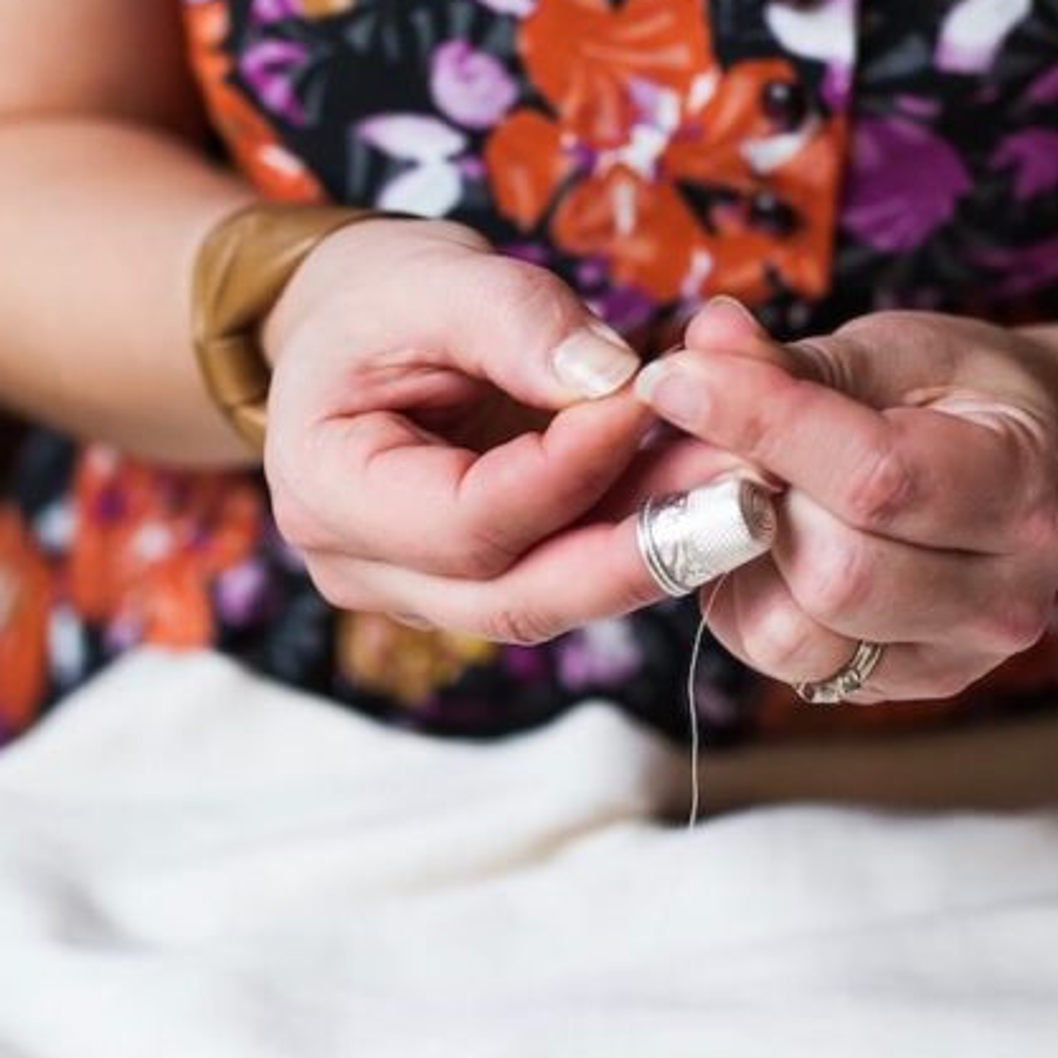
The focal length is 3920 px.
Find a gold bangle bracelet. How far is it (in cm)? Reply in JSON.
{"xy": [252, 298], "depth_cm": 88.3}
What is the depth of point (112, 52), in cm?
99.9
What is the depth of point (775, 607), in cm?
78.3
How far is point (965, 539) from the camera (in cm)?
77.2
